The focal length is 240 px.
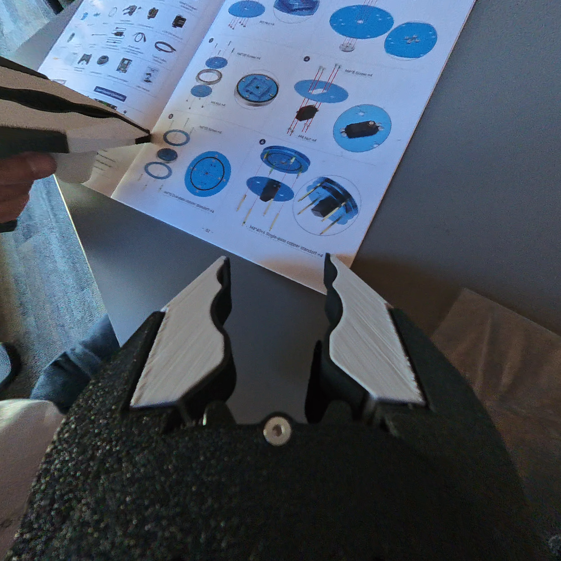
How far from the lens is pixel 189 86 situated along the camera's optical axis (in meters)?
0.215

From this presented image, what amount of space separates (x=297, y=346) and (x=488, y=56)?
23.7 cm

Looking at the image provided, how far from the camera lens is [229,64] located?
21.1 centimetres

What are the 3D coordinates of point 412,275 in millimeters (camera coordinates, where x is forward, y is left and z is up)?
(143, -80, 3)

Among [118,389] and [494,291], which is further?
[494,291]

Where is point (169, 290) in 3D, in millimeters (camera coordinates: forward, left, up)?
(176, 83, -8)

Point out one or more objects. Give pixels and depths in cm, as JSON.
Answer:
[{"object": "blue sleeve", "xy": [76, 364], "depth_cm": 33.6}, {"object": "grey floor", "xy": [39, 273], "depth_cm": 122.5}]

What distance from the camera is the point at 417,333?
3.16 inches

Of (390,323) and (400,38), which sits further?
(400,38)

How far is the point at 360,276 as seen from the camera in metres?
0.149

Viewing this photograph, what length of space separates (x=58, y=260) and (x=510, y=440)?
1684 mm

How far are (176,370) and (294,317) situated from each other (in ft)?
0.304

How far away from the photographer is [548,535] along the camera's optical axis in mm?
105

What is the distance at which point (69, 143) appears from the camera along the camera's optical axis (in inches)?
6.56

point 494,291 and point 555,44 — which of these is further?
point 555,44

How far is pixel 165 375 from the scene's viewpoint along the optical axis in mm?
67

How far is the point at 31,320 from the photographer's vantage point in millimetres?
1171

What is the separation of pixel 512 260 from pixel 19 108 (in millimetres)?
317
